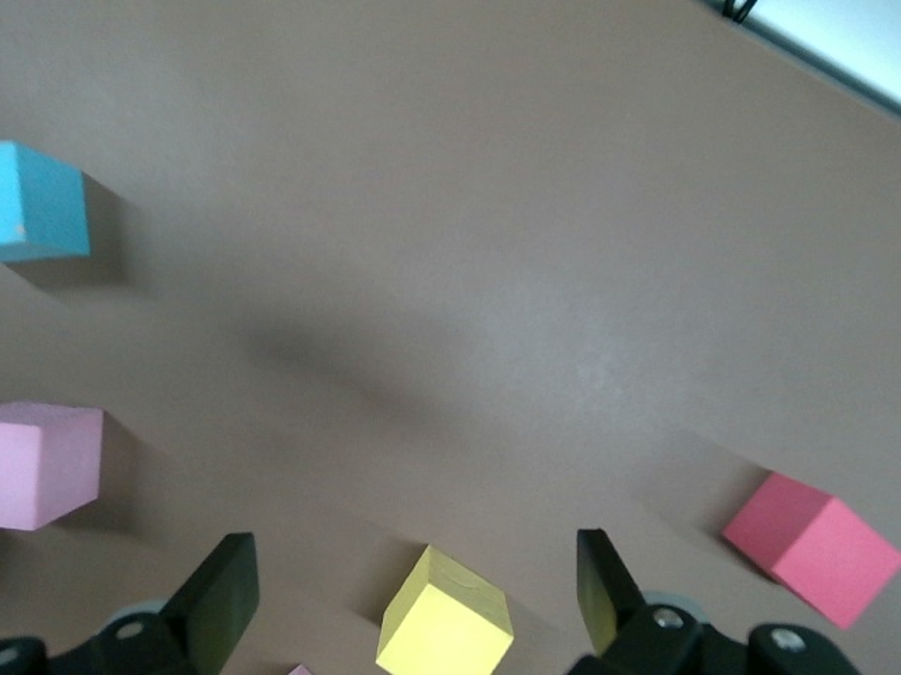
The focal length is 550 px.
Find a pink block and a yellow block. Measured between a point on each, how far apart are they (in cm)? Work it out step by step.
Pink block: at (793, 528), depth ≈ 33.5 cm
Yellow block: at (445, 625), depth ≈ 32.6 cm
Offset in the image plane ≈ 22.3 cm
Depth offset = 33.5 - 32.6 = 0.9 cm
Straight-line distance = sqrt(offset in the image plane^2 + depth offset^2) = sqrt(22.3^2 + 0.9^2) = 22.3 cm
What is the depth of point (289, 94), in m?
0.374
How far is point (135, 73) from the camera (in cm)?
37.2
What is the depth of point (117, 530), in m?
0.380
